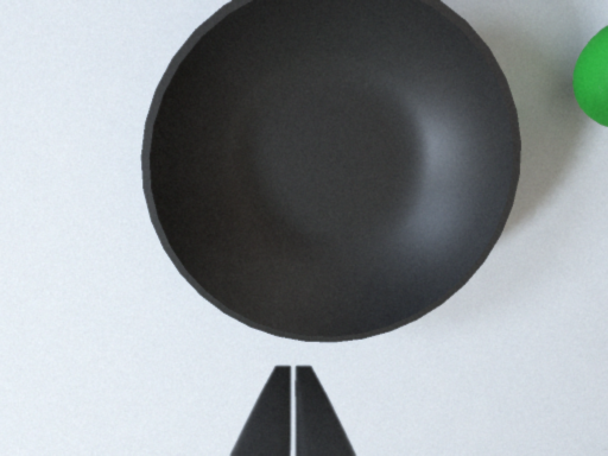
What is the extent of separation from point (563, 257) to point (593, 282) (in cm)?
2.2

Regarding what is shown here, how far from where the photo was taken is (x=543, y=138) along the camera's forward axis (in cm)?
20.7

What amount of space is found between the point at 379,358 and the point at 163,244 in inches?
5.07

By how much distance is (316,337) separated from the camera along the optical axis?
0.653ft

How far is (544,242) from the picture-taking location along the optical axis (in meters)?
0.225

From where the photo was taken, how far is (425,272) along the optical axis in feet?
0.665

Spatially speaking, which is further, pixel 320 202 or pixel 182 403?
pixel 182 403

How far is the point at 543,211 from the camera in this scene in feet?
0.721

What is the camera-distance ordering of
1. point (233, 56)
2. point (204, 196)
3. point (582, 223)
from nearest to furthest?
point (233, 56), point (204, 196), point (582, 223)

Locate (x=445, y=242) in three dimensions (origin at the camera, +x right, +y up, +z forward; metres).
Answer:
(0.060, -0.006, 0.200)

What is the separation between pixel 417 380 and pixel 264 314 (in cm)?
10.3

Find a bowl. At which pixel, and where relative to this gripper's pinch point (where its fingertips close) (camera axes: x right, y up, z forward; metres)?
(330, 163), offset (0.014, 0.067, 0.080)

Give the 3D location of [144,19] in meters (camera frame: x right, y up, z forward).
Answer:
(-0.063, 0.082, 0.185)

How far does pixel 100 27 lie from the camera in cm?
18.6

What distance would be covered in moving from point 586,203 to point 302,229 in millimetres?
132

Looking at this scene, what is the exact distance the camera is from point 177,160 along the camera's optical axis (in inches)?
7.19

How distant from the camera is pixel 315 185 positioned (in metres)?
0.207

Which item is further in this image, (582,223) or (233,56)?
(582,223)
